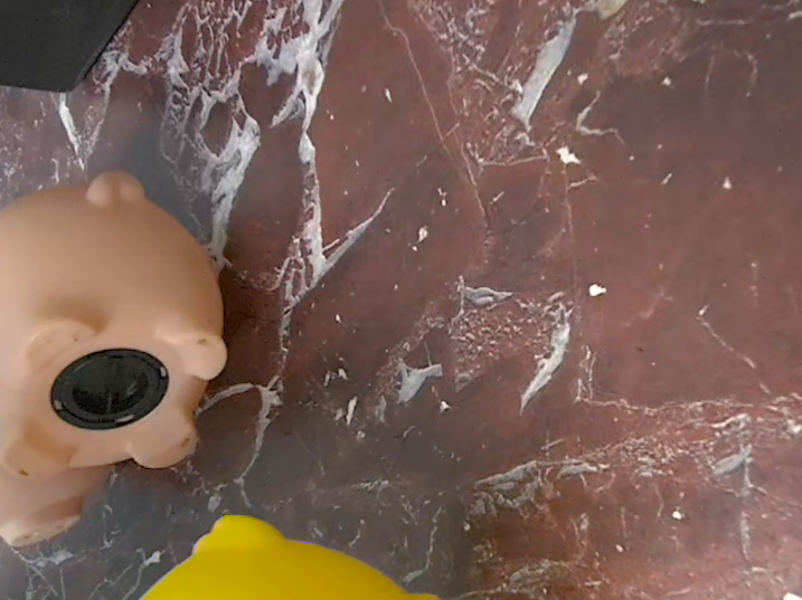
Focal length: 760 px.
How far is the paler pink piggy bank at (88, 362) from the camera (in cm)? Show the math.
Actual size ≈ 10.9 cm
Edge pixels: (76, 187), (96, 463)
Size in pixels = √((96 - 76)² + (463 - 187)²) = 277 px
Depth = focal length · actual size / size in pixels = 760 · 10.9 / 277 = 29.9 cm
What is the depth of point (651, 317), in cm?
22.5
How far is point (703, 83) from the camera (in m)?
0.209
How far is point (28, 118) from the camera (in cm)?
47.9
